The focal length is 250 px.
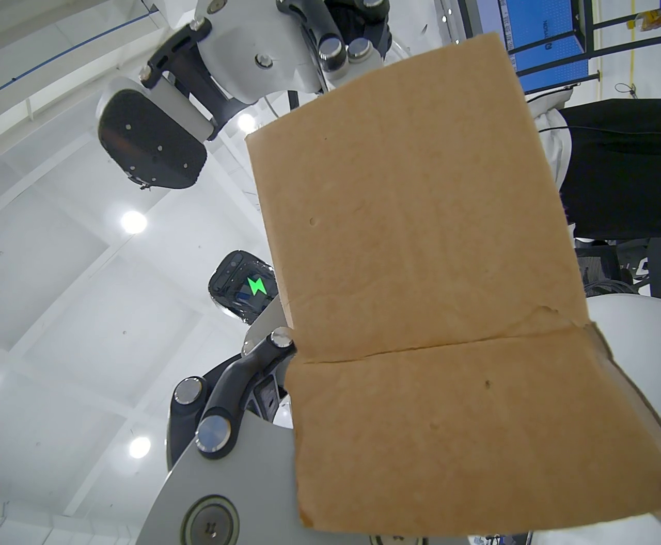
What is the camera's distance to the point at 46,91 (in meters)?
2.788

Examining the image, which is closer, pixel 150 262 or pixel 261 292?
pixel 261 292

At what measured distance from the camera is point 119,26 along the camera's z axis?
10.153 ft

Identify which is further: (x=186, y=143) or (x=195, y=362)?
(x=195, y=362)

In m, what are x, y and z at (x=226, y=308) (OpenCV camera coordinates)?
(-0.201, 0.092, 0.588)

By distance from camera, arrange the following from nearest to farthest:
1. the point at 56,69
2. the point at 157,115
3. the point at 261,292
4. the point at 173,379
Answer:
1. the point at 157,115
2. the point at 261,292
3. the point at 56,69
4. the point at 173,379

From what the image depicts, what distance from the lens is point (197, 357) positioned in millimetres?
4361

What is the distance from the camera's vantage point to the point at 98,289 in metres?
3.468

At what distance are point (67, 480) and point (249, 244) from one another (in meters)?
4.442

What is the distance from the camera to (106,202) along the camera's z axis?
138.43 inches

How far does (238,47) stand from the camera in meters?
0.109

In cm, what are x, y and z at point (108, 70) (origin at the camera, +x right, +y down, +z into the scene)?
(-303.5, -302.2, 346.0)

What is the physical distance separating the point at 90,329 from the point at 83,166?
2.283 m

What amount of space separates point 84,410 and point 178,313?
1776 mm

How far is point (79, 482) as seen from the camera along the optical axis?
337.1 centimetres

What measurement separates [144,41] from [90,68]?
87.7 cm

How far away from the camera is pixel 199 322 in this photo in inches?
172.33

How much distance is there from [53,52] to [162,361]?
4534 millimetres

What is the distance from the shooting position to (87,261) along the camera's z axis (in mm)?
3410

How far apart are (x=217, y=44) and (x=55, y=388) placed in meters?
4.842

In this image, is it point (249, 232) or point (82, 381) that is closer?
point (82, 381)

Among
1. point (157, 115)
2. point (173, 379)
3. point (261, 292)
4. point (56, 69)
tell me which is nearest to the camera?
point (157, 115)

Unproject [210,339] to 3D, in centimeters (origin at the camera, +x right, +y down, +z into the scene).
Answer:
(-182.1, 125.4, 449.3)
